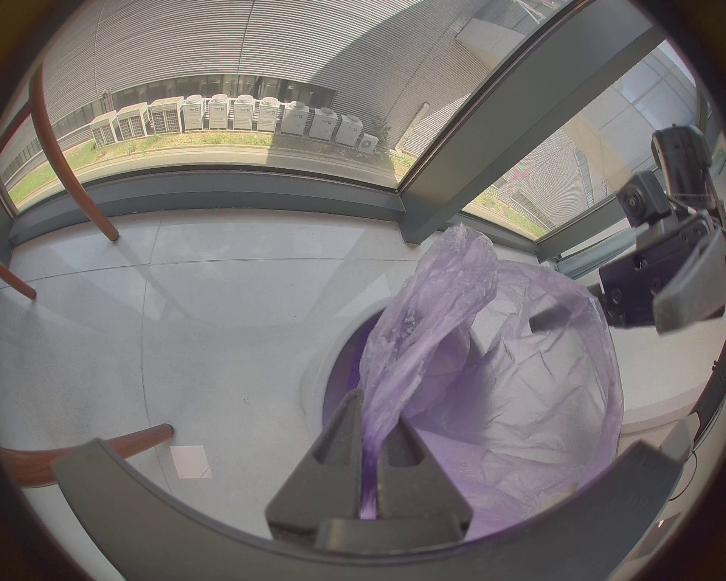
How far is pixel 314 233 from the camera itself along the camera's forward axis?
459 millimetres

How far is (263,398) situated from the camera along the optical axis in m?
0.298

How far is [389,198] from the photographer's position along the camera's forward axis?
0.554m

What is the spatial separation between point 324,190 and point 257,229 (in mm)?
189

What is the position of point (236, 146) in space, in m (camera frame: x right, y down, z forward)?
(-0.280, -0.320, 0.328)

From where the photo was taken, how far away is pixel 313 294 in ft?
1.335

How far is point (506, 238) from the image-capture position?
0.919 meters

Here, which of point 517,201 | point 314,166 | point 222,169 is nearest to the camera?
point 222,169

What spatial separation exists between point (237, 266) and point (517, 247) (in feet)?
4.675

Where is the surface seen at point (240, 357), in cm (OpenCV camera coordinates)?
(-21.6, 11.7, 30.4)

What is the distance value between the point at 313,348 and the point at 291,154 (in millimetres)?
442

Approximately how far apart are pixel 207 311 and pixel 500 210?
1130 mm

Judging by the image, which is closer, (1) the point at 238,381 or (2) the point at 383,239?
(1) the point at 238,381

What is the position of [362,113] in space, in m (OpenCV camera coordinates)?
(-0.001, -0.384, 0.334)

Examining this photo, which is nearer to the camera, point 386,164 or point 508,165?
point 508,165

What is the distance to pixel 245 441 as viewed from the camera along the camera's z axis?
0.256 meters

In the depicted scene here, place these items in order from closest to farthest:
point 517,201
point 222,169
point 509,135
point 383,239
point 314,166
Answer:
point 509,135
point 222,169
point 314,166
point 383,239
point 517,201

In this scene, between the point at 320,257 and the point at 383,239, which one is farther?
the point at 383,239

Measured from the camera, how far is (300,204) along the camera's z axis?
44.2 centimetres

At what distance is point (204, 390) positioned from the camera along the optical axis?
0.257 metres

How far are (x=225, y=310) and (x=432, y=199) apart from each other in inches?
20.42

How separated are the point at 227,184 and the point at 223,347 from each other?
1.111ft

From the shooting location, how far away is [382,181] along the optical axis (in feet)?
1.745
